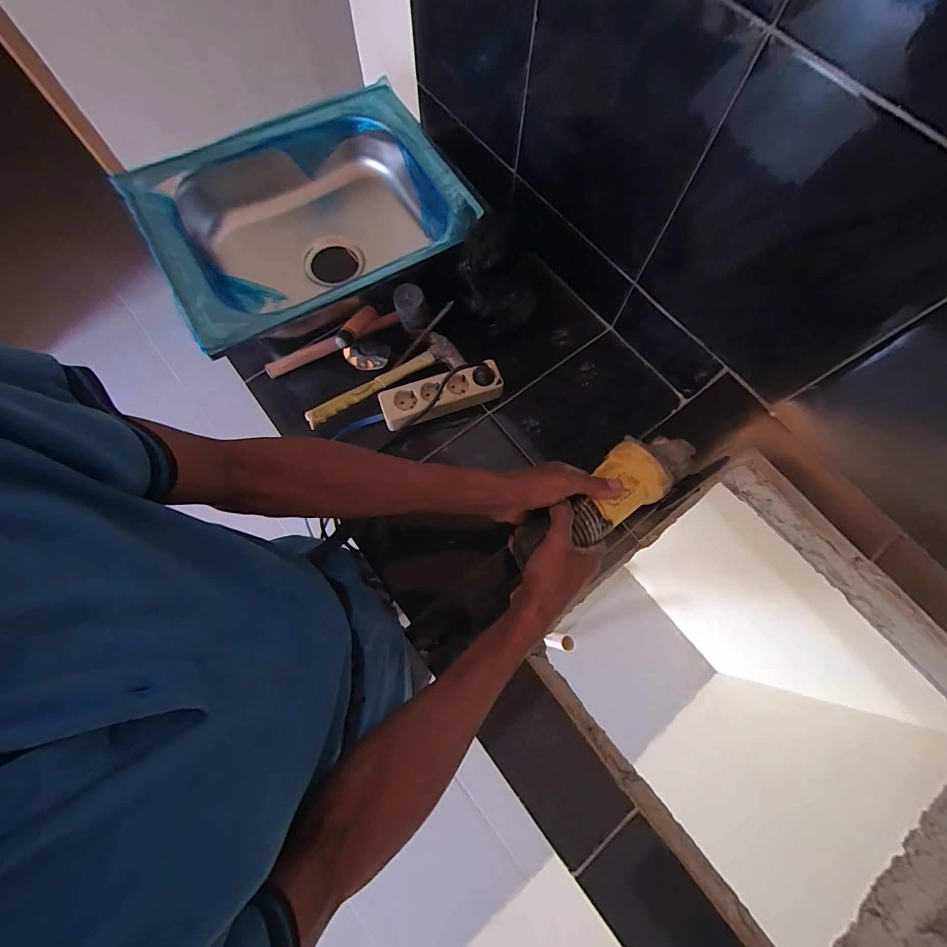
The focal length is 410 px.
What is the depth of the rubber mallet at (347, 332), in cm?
67.6
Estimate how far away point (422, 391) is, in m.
0.648
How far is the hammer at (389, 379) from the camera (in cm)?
67.1
